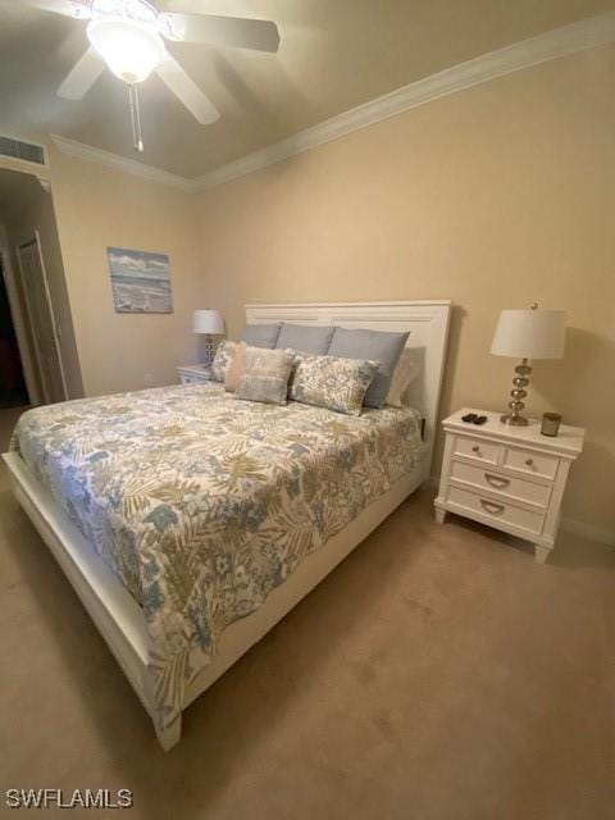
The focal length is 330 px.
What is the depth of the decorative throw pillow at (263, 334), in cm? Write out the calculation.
Endpoints: (241, 336), (278, 336)
Actual span: about 30.7 cm
Apparent span = 278 - 241 = 37 px
Depth = focal length * actual span / apparent span = 330 * 30.7 / 37 = 273.8 cm
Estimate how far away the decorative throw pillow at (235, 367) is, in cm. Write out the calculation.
Endpoints: (242, 342), (228, 392)
Actual span: about 36.6 cm
Apparent span = sqrt((242 - 228)^2 + (392 - 342)^2) = 52 px
Depth = focal length * actual span / apparent span = 330 * 36.6 / 52 = 232.3 cm
